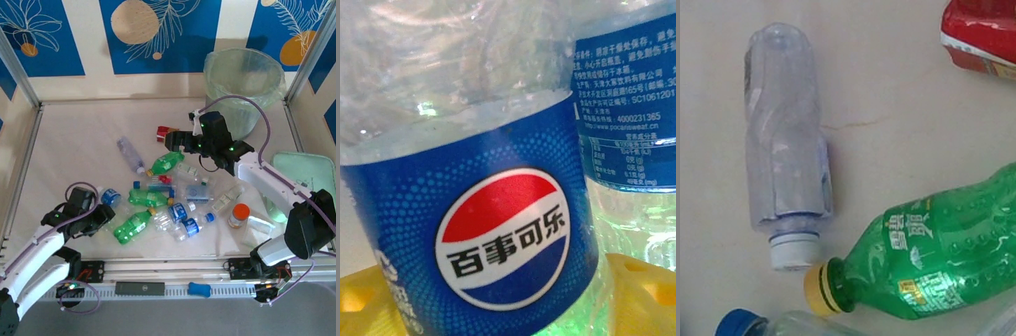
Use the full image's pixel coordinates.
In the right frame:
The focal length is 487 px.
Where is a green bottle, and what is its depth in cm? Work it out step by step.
Location: (978, 241)
Opposite edges: (927, 198), (967, 306)
Span in the image = sqrt((967 - 927)**2 + (306 - 198)**2) = 115 px
Actual span ~ 5.7 cm
Depth = focal length * actual span / span in the image = 487 * 5.7 / 115 = 24.1 cm
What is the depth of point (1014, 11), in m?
0.27
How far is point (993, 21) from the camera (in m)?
0.28
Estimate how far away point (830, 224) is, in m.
0.34
